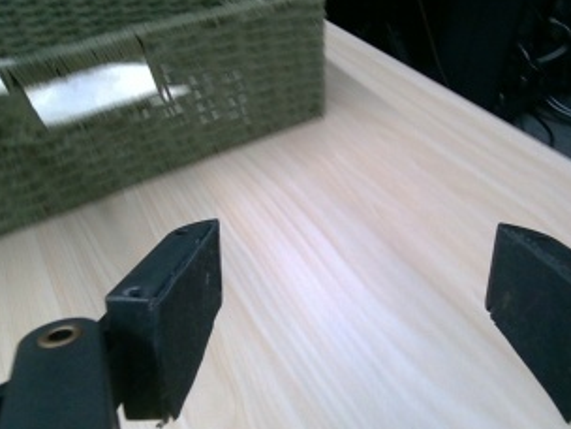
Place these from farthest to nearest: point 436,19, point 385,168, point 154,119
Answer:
point 436,19 → point 385,168 → point 154,119

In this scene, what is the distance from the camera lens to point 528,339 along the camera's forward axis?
8.1 centimetres

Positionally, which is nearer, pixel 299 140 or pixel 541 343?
pixel 541 343

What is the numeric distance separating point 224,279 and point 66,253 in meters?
0.12

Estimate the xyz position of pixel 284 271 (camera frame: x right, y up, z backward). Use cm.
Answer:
(0.0, -4.1, -29.0)

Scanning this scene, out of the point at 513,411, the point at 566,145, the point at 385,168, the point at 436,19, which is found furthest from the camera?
the point at 566,145

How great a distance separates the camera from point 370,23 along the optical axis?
1380 mm

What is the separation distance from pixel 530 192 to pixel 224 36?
0.28 metres

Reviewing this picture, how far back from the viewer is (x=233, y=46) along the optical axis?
0.32 metres

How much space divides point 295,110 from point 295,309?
0.670 feet

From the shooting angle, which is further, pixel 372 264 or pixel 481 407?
pixel 372 264

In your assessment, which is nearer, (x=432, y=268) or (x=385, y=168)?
(x=432, y=268)

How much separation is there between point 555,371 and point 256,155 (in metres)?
0.33

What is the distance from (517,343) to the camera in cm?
8.5

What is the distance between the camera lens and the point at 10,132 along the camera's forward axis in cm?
28.6

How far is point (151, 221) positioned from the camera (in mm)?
330

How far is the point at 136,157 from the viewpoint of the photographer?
0.34m

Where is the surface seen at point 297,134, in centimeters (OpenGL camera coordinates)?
(1.2, 7.7, -39.5)

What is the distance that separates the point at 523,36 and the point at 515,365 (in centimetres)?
133.2

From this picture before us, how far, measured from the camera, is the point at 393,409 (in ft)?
0.73

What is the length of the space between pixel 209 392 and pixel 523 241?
0.20m

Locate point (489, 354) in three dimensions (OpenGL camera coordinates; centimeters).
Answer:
(12.4, -8.5, -23.9)

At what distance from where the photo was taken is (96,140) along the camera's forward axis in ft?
1.04
